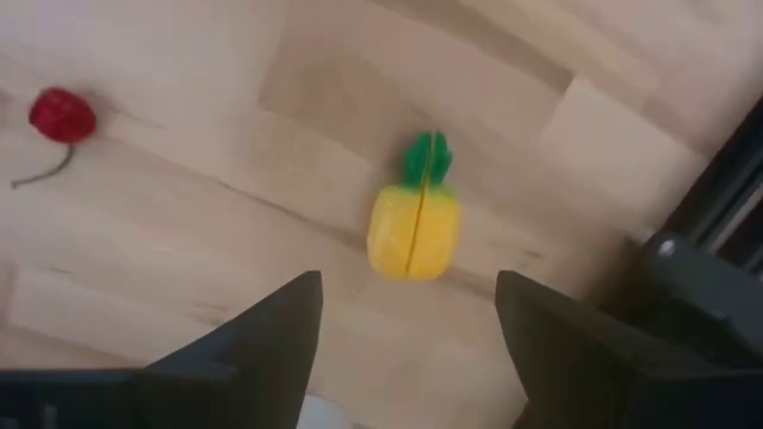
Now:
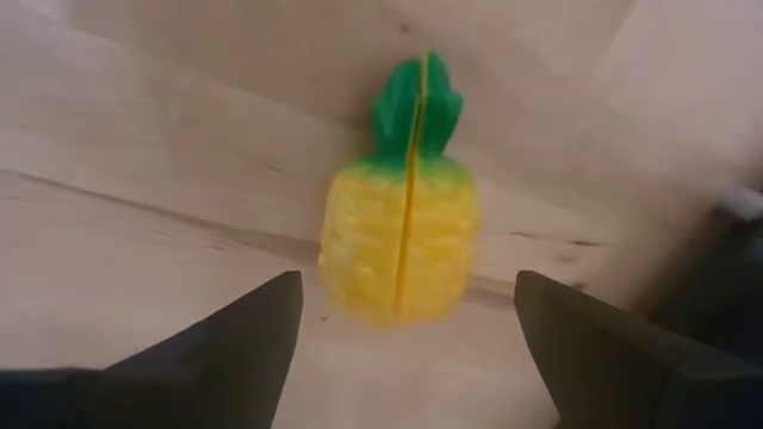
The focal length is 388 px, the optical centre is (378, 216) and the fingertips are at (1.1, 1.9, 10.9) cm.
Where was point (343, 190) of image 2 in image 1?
[386, 196]
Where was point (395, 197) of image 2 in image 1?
[412, 203]
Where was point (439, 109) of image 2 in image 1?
[440, 158]
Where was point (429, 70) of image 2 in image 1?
[436, 140]
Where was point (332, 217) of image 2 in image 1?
[377, 213]
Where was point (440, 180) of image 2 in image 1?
[439, 195]
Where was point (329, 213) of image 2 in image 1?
[375, 212]
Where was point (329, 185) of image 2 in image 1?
[376, 196]
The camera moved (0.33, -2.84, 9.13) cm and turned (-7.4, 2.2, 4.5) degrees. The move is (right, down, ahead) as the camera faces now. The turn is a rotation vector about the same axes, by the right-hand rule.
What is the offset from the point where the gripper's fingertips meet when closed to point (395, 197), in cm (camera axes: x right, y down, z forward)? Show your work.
Same point in image 1: (412, 203)
Lens distortion: small
Corrected for the turn = (412, 203) rotated by (7.4, -2.2, -4.5) degrees = (394, 150)
Shift in y = 150 - 197 = -47 px
Pixels from centre = 150 - 216 = -66 px
Depth = (focal length * move down - pixels from centre * move ahead) / shift = (388 * (-2.84) - (-66) * 9.13) / (-47) = (-1101.92 - (-602.58)) / (-47) = -499.34 / (-47) = 10.6 cm
Right of the camera = (x - centre x) * depth / focal length = (395 - 378) * 10.6 / 388 = 0.5 cm
Down from the camera = (y - centre y) * depth / focal length = (197 - 216) * 10.6 / 388 = -0.5 cm
From the fingertips = (right, down, depth) - fingertips = (0.5, -0.5, 10.6) - (1.1, 1.9, 10.9) = (-0.6, -2.4, -0.3) cm
Would closing now pinch that exact spot? no
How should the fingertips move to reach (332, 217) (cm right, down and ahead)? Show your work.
Same point in image 1: (377, 213)
Lens distortion: small
Corrected for the turn = (377, 213) rotated by (7.4, -2.2, -4.5) degrees = (360, 163)
Shift in y = 163 - 217 = -54 px
Pixels from centre = 163 - 216 = -53 px
Depth = (focal length * move down - pixels from centre * move ahead) / shift = (388 * (-2.84) - (-53) * 9.13) / (-54) = (-1101.92 - (-483.89)) / (-54) = -618.03 / (-54) = 11.4 cm
Right of the camera = (x - centre x) * depth / focal length = (332 - 378) * 11.4 / 388 = -1.4 cm
Down from the camera = (y - centre y) * depth / focal length = (217 - 216) * 11.4 / 388 = 0.0 cm
From the fingertips = (right, down, depth) - fingertips = (-1.4, 0.0, 11.4) - (1.1, 1.9, 10.9) = (-2.5, -1.9, 0.5) cm
Would closing now pinch that exact spot? maybe
